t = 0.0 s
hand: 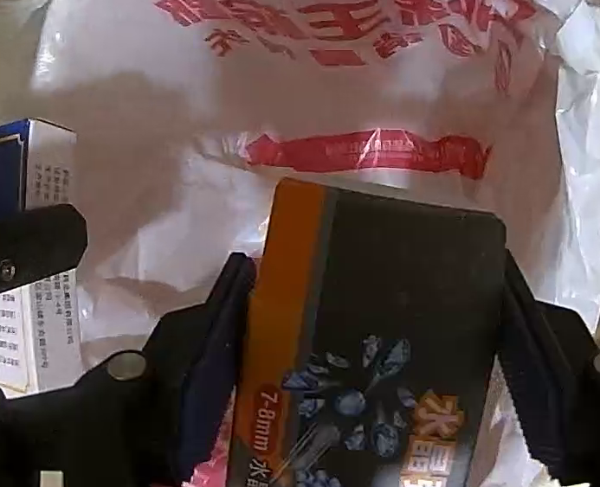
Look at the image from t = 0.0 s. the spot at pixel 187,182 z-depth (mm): 312
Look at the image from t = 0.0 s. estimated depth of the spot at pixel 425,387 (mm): 100
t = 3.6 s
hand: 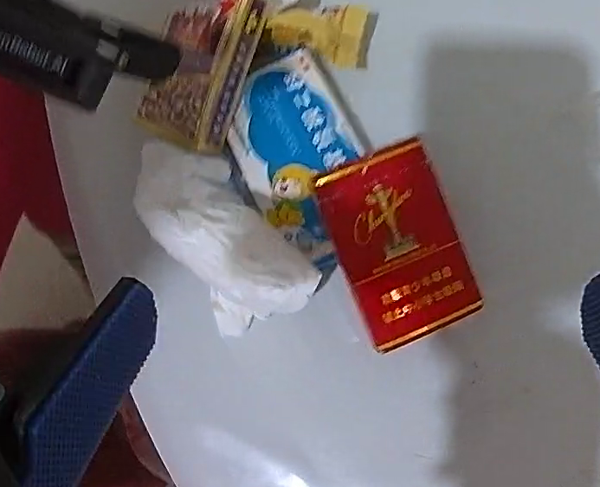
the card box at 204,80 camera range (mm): 264
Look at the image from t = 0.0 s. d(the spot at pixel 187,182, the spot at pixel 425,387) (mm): 240
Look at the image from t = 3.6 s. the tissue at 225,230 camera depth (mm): 230
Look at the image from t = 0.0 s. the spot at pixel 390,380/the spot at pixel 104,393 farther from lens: spot at pixel 390,380
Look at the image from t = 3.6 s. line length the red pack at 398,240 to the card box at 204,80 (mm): 128
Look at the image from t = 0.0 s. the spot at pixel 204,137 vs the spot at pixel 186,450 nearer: spot at pixel 186,450
